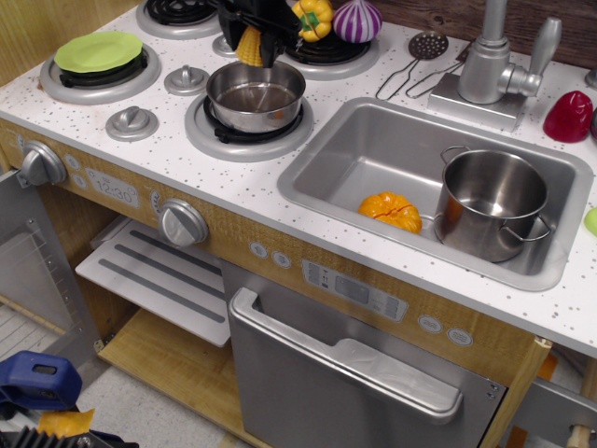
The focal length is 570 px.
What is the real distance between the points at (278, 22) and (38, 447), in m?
0.379
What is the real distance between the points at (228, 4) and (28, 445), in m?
0.402
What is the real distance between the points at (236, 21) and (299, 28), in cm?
8.2
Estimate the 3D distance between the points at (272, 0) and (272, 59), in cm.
5.4
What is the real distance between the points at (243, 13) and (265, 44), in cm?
3.4
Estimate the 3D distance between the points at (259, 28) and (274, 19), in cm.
2.9
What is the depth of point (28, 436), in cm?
27.5
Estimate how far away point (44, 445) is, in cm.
27.2
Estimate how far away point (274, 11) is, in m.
0.503
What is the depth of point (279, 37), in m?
0.515
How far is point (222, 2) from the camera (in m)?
0.522
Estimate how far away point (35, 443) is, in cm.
27.3
